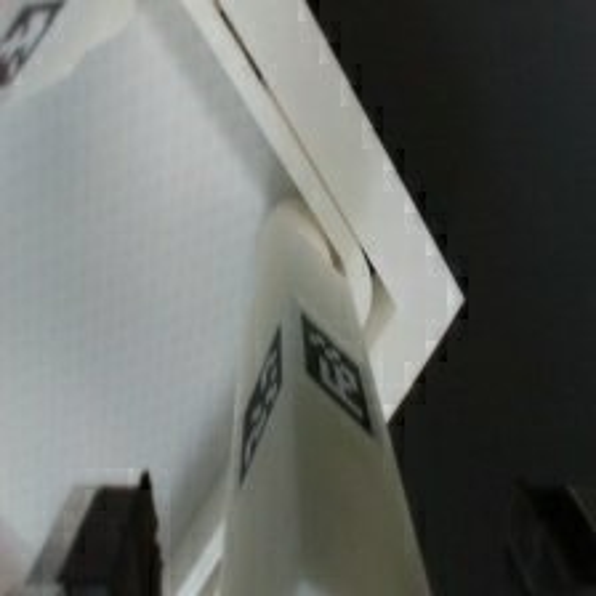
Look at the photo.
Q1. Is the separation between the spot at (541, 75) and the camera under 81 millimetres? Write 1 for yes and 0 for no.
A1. 0

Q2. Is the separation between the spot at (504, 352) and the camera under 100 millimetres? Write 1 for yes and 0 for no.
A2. 0

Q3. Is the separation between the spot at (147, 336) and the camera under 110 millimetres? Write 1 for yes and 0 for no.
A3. 0

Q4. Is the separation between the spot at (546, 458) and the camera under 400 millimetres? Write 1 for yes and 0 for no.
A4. 1

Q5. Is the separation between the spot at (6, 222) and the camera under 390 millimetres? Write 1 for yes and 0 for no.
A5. 1

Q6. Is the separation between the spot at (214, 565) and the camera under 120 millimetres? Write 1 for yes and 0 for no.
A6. 0

